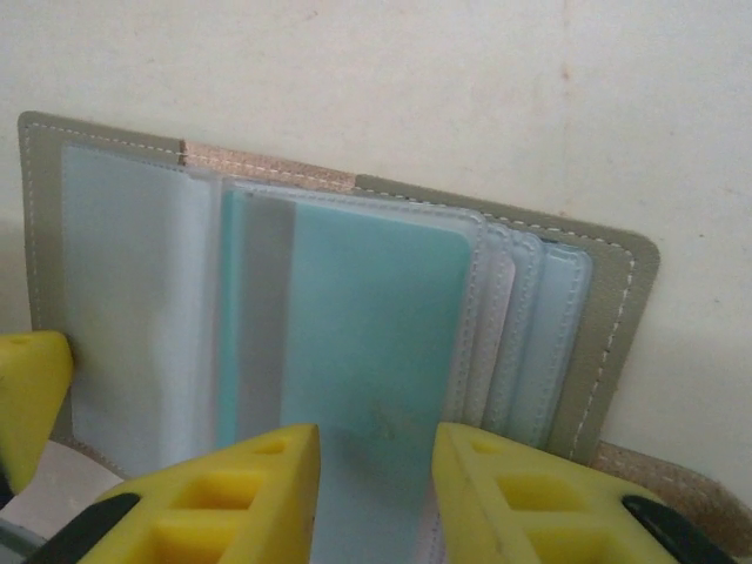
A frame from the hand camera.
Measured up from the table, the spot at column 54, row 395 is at 0.7 inches.
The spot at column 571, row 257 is 0.0 inches above the table.
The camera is 3.6 inches above the table.
